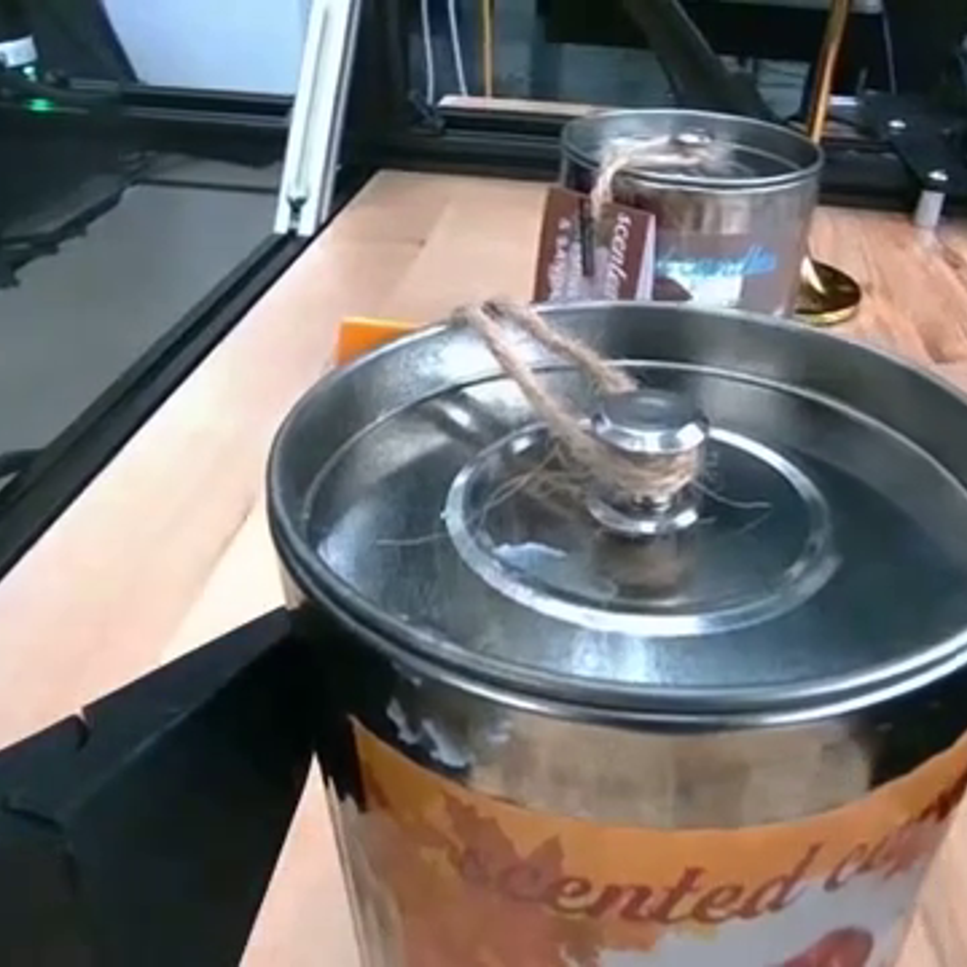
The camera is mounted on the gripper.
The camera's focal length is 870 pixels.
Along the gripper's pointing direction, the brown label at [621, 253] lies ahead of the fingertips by 0.137 m.
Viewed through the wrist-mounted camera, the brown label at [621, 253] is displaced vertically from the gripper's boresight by 0.032 m up.
